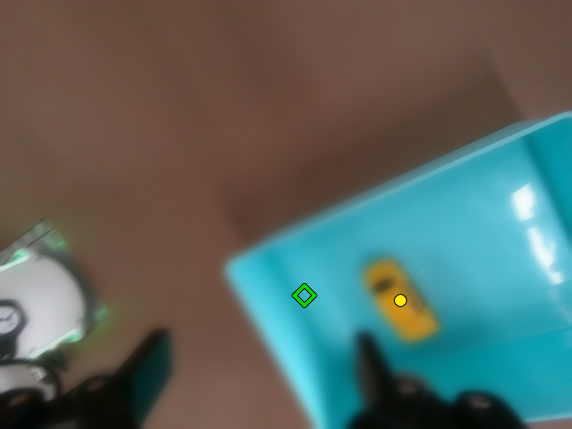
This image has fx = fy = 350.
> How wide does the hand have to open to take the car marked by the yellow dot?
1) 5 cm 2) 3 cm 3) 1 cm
1
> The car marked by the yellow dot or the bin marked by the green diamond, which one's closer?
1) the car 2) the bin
1
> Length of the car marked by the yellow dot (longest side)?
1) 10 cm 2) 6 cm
1
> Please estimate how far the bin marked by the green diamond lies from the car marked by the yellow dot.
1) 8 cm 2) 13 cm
2
